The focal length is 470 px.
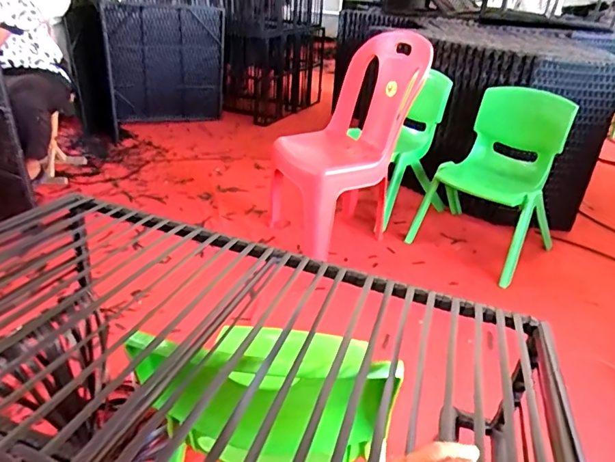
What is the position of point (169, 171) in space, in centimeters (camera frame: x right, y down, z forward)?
(-62.1, -26.5, 209.3)

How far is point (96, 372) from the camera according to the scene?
730 mm

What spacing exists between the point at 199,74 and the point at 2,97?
138.1 centimetres

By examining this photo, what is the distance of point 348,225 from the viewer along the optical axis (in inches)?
64.38

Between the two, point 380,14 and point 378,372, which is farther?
point 380,14

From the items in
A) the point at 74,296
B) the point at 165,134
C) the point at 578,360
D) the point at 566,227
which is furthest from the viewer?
the point at 165,134

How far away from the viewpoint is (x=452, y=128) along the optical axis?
5.773ft

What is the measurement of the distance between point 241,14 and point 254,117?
545 millimetres

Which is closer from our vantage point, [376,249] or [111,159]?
[376,249]

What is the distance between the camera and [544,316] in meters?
1.326

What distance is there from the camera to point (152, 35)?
7.734 feet

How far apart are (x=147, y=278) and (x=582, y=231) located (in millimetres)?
1540

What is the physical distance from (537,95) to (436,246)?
0.564 metres

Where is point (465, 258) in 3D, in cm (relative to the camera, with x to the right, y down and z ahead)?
(52.5, 9.2, 154.8)

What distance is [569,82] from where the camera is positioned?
1493mm

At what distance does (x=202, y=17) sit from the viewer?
95.59 inches

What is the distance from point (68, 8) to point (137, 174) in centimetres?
91.8

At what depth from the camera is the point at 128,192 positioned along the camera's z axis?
73.57 inches

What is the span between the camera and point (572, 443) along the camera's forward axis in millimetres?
391

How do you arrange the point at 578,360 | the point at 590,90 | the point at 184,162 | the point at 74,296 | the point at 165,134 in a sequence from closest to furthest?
1. the point at 74,296
2. the point at 578,360
3. the point at 590,90
4. the point at 184,162
5. the point at 165,134

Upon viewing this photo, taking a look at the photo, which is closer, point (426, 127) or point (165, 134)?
point (426, 127)

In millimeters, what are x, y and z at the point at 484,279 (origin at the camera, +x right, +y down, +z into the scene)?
(559, 155, 1476)

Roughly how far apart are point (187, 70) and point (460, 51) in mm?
1547
